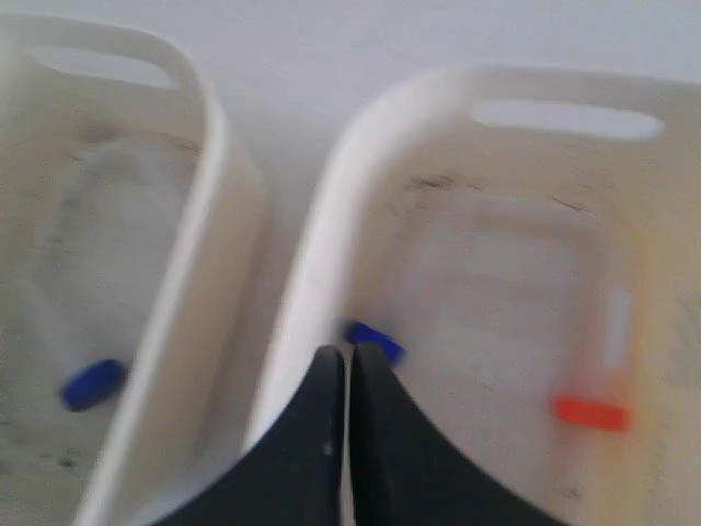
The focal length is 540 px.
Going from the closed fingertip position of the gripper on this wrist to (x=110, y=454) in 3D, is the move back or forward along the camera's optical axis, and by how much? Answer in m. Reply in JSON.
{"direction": "forward", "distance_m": 0.076}

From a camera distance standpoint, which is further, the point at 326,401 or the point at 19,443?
the point at 19,443

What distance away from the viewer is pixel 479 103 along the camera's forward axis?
0.238m

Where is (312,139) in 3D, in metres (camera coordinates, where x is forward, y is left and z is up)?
(0.363, 0.024, 0.068)

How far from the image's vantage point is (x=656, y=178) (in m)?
0.259

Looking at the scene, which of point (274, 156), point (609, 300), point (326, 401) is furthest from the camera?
point (274, 156)

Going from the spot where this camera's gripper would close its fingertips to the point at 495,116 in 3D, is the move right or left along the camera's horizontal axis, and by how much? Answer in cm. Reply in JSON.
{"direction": "right", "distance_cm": 7.1}

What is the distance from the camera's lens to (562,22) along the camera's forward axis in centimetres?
36.0

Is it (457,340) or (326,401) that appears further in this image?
(457,340)

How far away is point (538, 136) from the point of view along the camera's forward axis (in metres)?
0.263

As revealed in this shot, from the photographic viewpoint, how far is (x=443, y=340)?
1.065 ft

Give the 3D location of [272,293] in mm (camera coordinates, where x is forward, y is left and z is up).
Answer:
(343, 49, -33)

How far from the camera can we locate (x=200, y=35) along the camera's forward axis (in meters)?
0.389

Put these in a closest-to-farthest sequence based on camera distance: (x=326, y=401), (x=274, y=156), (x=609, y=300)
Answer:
1. (x=326, y=401)
2. (x=609, y=300)
3. (x=274, y=156)

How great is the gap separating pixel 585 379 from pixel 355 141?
0.202m

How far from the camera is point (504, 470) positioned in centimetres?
31.0

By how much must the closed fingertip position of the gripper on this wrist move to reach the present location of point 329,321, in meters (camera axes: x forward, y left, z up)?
(0.156, 0.010, -0.010)

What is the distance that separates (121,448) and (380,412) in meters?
0.149

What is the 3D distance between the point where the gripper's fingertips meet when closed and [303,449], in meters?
0.045

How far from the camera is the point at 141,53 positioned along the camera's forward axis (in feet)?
0.835

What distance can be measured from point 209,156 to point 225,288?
0.116m

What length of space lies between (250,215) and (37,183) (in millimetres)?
144

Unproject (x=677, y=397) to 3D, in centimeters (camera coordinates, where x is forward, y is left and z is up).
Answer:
(24.7, -14.9, -7.1)

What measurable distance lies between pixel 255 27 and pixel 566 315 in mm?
283

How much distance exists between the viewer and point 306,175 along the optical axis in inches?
14.08

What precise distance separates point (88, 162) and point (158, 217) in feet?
0.209
